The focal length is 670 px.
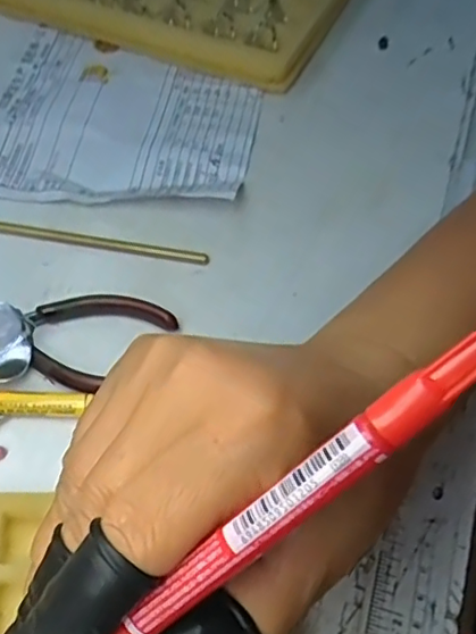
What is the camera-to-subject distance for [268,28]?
0.388 m

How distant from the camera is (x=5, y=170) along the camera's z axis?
1.130 ft

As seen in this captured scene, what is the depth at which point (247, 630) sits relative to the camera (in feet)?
0.472

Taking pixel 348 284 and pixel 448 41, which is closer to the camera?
pixel 348 284

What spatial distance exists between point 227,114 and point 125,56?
7.6cm

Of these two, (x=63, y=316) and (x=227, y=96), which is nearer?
(x=63, y=316)

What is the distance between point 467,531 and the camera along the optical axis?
0.829ft

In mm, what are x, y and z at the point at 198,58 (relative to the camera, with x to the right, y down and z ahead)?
(-25, -139, 395)

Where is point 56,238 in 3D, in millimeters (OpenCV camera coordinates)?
(-89, -37, 322)

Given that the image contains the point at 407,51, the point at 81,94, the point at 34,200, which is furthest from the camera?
the point at 407,51

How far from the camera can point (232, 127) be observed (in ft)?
1.222

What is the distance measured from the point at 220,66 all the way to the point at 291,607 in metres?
0.314

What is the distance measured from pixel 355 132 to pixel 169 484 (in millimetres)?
279

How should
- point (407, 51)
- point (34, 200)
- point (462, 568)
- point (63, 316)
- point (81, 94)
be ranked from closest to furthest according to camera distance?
point (462, 568)
point (63, 316)
point (34, 200)
point (81, 94)
point (407, 51)

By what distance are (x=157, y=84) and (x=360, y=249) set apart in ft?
0.503

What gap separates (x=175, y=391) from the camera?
0.151m

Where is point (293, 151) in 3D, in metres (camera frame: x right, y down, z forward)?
(0.025, -0.082, 0.369)

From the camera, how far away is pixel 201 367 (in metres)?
0.151

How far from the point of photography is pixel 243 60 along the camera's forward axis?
38.5 centimetres

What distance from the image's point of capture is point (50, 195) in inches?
13.23

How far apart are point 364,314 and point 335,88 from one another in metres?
0.201

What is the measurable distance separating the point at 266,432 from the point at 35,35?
35.7cm

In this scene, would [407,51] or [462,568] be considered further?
[407,51]
